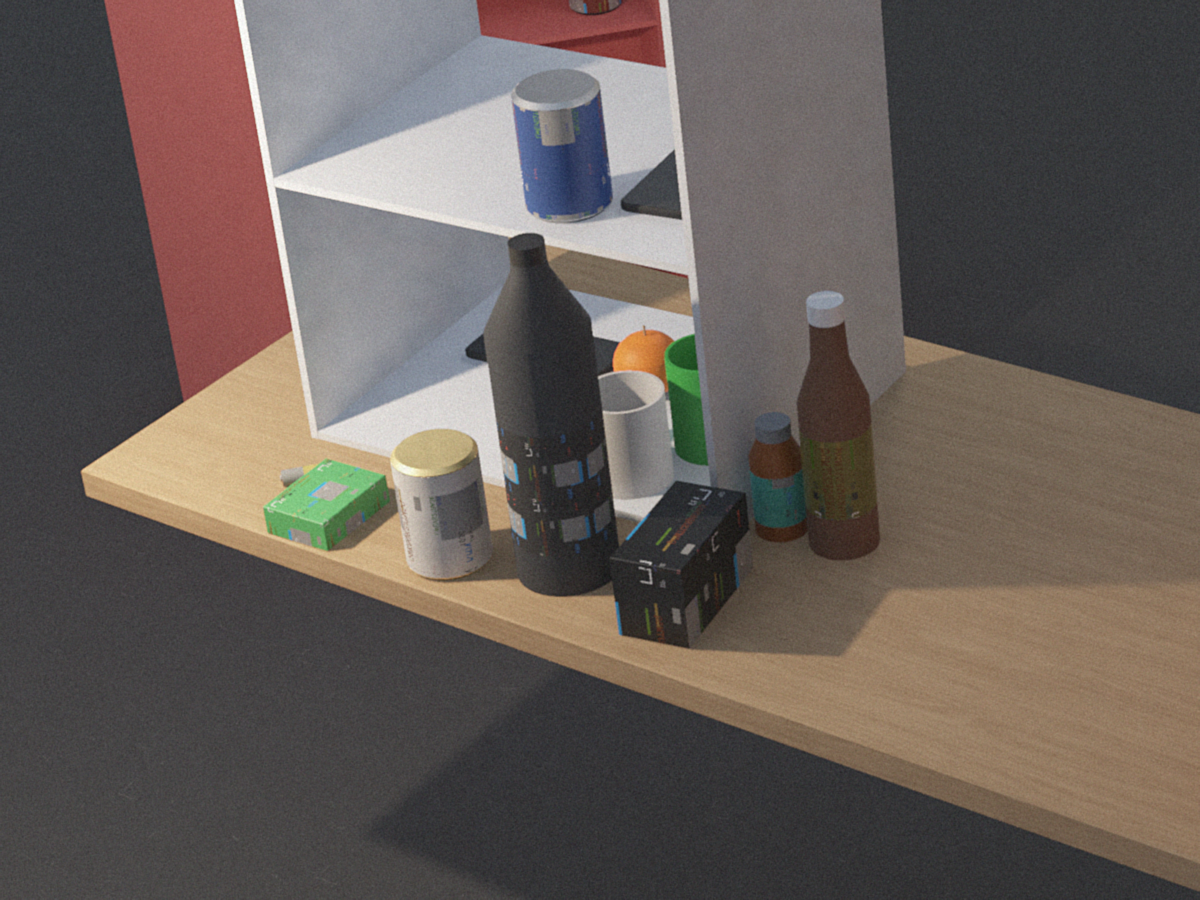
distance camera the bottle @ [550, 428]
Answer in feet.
8.9
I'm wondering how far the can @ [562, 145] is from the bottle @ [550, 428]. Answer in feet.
0.8
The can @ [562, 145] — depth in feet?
9.0
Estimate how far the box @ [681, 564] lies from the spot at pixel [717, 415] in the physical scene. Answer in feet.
0.5
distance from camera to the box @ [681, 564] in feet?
8.8
